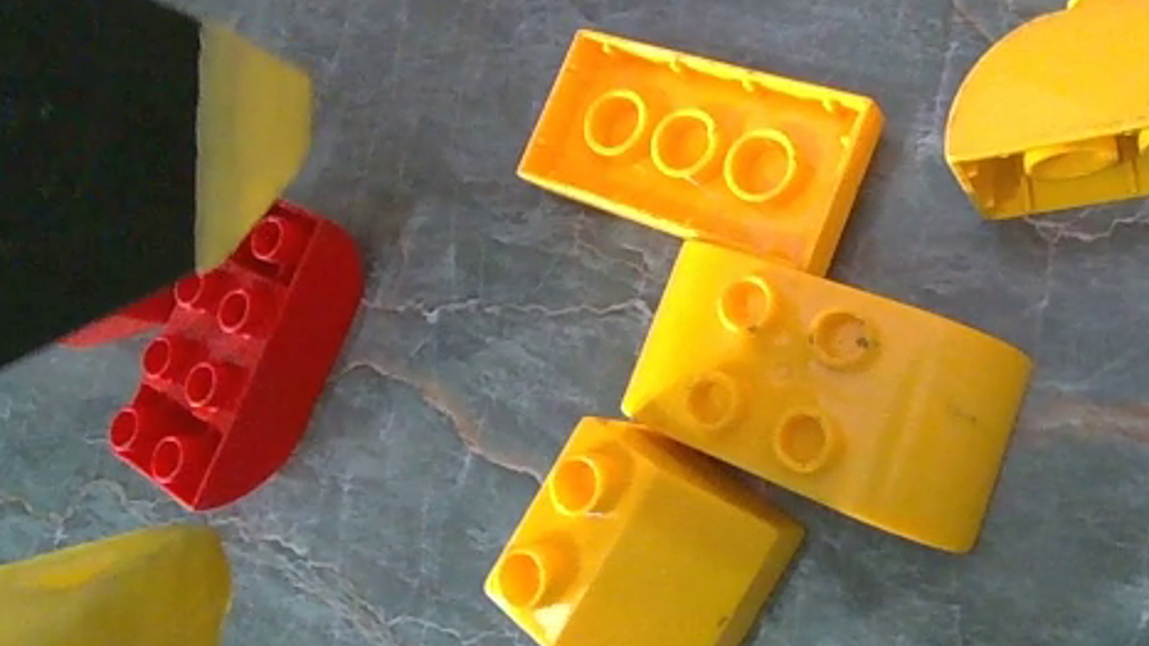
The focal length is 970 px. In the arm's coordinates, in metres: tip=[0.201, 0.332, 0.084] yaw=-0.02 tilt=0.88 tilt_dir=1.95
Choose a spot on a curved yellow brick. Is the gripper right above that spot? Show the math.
Curved yellow brick: pixel (834, 393)
Going straight down, the gripper lands at: (898, 564)
Gap right in the picture ≈ -0.002 m
Gap up in the picture ≈ 0.024 m
Picture right, in the arm's axes = (cos(yaw), sin(yaw)) = (cos(-0.02), sin(-0.02)) = (1.000, -0.020)
Picture up, in the arm's axes = (-sin(yaw), cos(yaw)) = (0.020, 1.000)
Move = gap right * picture right + gap up * picture up = -0.002 * (1.000, -0.020) + 0.024 * (0.020, 1.000) = (-0.002, 0.024) m
Target = tip + move = (0.201, 0.332) + (-0.002, 0.024) = (0.199, 0.356) m
Length of the move = sqrt((-0.002)^2 + 0.024^2) = 0.024 m
Lined up (within 0.02 m)? 0.024 >= 0.02, so no
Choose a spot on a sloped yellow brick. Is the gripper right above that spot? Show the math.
Sloped yellow brick: pixel (642, 553)
Going straight down, the gripper lands at: (898, 564)
Gap right in the picture ≈ -0.031 m
Gap up in the picture ≈ 0.001 m
Picture right, in the arm's axes = (cos(yaw), sin(yaw)) = (cos(-0.02), sin(-0.02)) = (1.000, -0.020)
Picture up, in the arm's axes = (-sin(yaw), cos(yaw)) = (0.020, 1.000)
Move = gap right * picture right + gap up * picture up = -0.031 * (1.000, -0.020) + 0.001 * (0.020, 1.000) = (-0.031, 0.002) m
Target = tip + move = (0.201, 0.332) + (-0.031, 0.002) = (0.170, 0.334) m
Length of the move = sqrt((-0.031)^2 + 0.002^2) = 0.031 m
Lined up (within 0.02 m)? 0.031 >= 0.02, so no
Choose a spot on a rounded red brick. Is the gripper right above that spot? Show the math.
Rounded red brick: pixel (235, 356)
Going straight down, the gripper lands at: (898, 564)
Gap right in the picture ≈ -0.130 m
Gap up in the picture ≈ 0.039 m
Picture right, in the arm's axes = (cos(yaw), sin(yaw)) = (cos(-0.02), sin(-0.02)) = (1.000, -0.020)
Picture up, in the arm's axes = (-sin(yaw), cos(yaw)) = (0.020, 1.000)
Move = gap right * picture right + gap up * picture up = -0.130 * (1.000, -0.020) + 0.039 * (0.020, 1.000) = (-0.129, 0.042) m
Target = tip + move = (0.201, 0.332) + (-0.129, 0.042) = (0.072, 0.374) m
Length of the move = sqrt((-0.129)^2 + 0.042^2) = 0.136 m
Lined up (within 0.02 m)? 0.136 >= 0.02, so no
